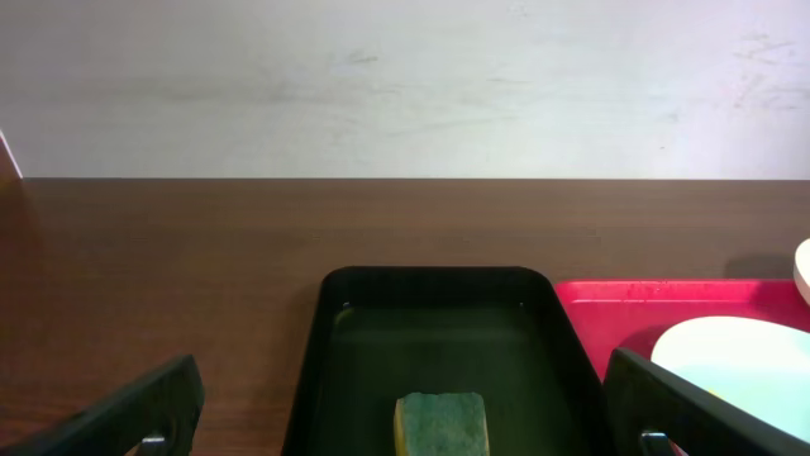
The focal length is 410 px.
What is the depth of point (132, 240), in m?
0.471
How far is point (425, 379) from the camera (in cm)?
30.3
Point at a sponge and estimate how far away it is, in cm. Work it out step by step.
Pixel: (439, 419)
Edges: (394, 424), (485, 424)
Apparent size = 485 − 394 = 91 px
True size ≈ 5.4 cm
Distance from the camera = focal length × true size ÷ apparent size = 410 × 5.4 ÷ 91 = 24.3 cm
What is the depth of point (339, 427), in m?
0.268
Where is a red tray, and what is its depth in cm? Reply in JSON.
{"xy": [623, 310], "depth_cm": 37.3}
